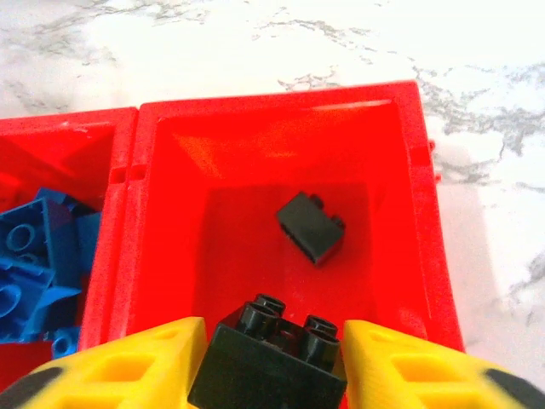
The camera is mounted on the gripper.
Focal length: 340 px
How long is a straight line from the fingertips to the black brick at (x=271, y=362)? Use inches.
0.6in
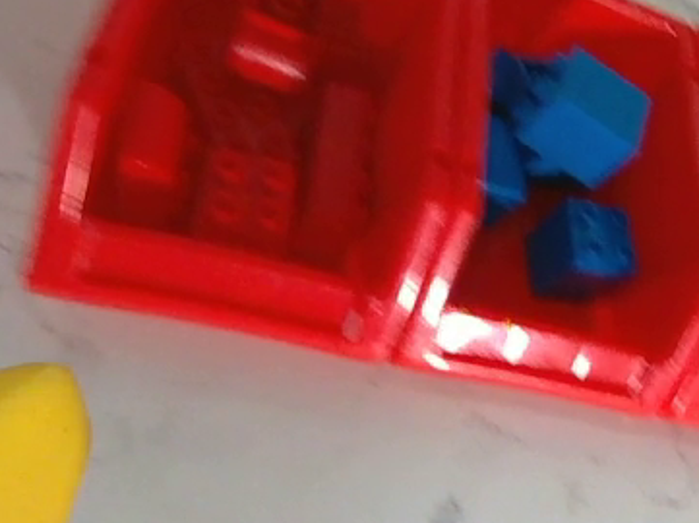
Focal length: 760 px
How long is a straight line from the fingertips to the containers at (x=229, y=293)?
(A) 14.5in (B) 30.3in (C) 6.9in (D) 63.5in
C
